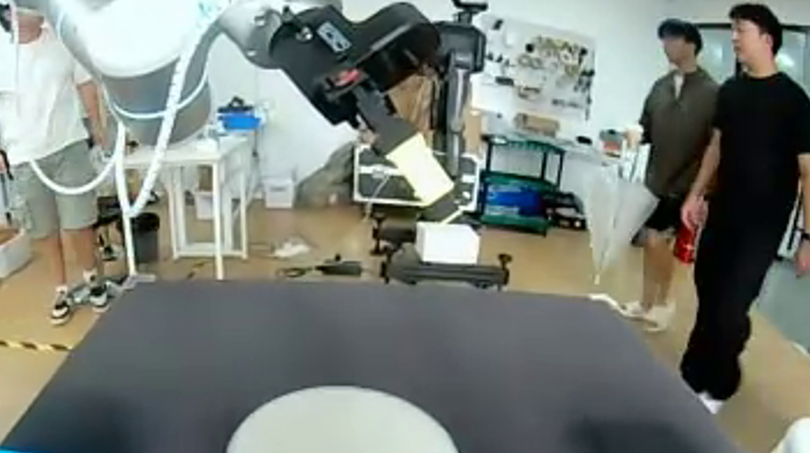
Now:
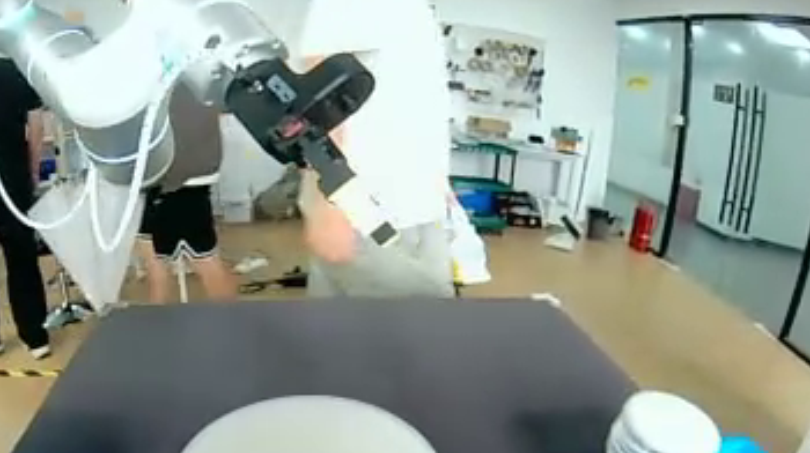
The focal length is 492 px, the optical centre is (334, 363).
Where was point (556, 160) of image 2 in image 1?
[603, 163]
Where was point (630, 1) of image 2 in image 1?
[683, 5]
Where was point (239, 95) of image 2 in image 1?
[286, 43]
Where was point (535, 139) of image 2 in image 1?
[583, 140]
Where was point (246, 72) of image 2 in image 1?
[294, 17]
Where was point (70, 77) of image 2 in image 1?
[99, 27]
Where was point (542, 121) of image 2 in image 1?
[591, 122]
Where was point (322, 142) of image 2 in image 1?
[380, 95]
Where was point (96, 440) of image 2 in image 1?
[98, 422]
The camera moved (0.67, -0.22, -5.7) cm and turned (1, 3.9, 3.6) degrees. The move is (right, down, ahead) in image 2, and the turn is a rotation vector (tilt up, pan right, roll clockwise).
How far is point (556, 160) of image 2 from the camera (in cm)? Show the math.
Match in image 1: (603, 163)
Lens distortion: too large to triangulate
Depth by eye ≈ 401.1 cm
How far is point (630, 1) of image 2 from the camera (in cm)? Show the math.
Match in image 1: (683, 5)
Lens distortion: too large to triangulate
Depth by eye ≈ 304.0 cm
